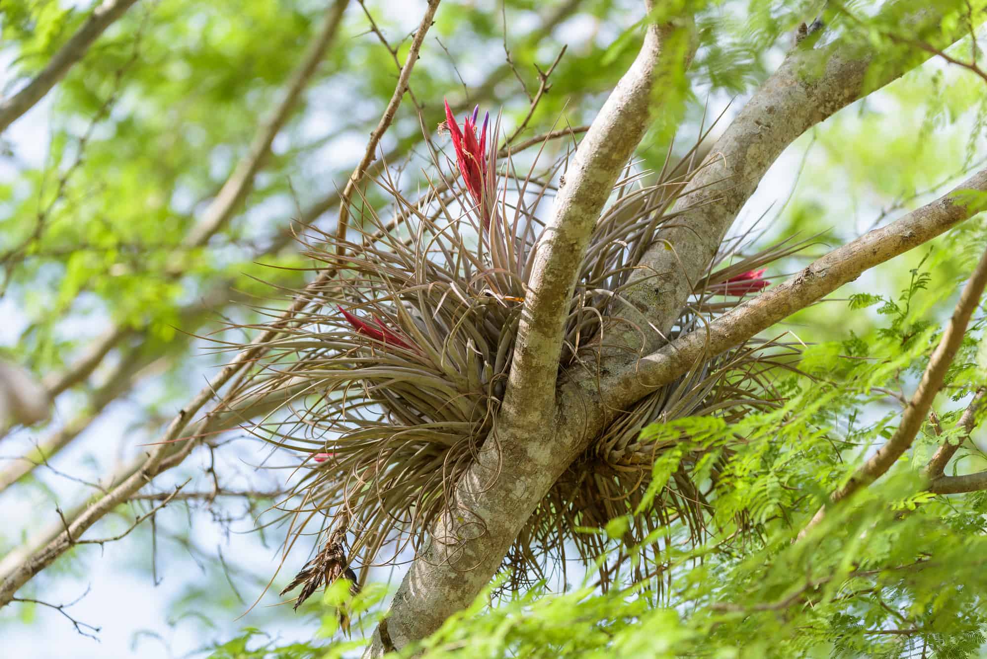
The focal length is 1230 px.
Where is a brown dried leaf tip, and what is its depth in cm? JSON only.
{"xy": [325, 572], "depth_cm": 94.5}
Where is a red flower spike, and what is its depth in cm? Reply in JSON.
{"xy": [471, 156], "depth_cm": 96.8}
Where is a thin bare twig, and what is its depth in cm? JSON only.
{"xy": [61, 610], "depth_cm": 110.3}
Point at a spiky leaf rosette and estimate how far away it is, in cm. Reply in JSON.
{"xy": [453, 360], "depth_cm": 93.0}
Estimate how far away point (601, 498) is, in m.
0.982
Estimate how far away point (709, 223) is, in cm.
99.5
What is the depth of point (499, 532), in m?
0.893
